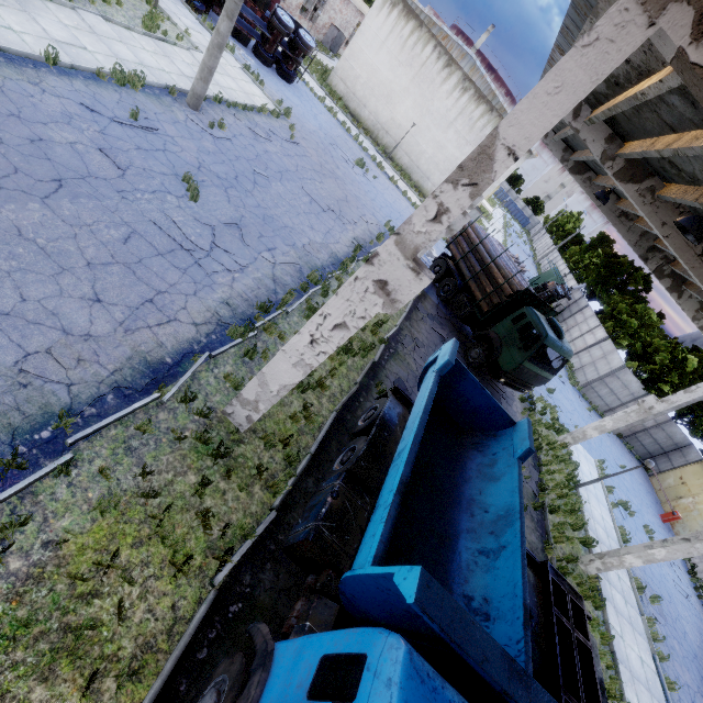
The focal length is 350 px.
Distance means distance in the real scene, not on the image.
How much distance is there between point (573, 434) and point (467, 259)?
1063cm

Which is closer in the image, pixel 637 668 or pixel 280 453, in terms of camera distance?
pixel 280 453

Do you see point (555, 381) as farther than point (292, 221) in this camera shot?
Yes

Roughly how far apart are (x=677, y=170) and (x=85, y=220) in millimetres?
11855

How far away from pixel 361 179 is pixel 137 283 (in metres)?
18.2

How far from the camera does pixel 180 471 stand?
593 centimetres

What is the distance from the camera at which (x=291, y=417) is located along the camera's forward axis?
801cm

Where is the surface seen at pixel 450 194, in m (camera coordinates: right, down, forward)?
(1.09, -1.71, 3.85)

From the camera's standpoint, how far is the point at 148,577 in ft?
16.1

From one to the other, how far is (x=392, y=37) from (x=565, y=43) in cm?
2799

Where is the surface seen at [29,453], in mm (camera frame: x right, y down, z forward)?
(-4421, 1393, 4820)

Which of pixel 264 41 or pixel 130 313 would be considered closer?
pixel 130 313

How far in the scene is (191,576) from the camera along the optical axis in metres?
5.24

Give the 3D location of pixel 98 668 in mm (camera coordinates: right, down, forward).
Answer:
(-2999, 3754, 4164)

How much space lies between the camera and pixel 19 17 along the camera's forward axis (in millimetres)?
9594

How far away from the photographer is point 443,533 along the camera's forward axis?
21.6ft

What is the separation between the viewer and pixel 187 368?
707 centimetres

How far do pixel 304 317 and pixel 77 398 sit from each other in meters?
5.98

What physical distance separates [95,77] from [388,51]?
82.8 ft

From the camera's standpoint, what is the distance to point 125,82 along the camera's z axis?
1091 cm

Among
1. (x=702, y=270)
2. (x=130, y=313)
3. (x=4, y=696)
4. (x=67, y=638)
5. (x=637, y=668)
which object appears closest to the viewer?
(x=4, y=696)

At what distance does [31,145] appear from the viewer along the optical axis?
7.57m

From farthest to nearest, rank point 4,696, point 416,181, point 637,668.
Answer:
point 416,181
point 637,668
point 4,696
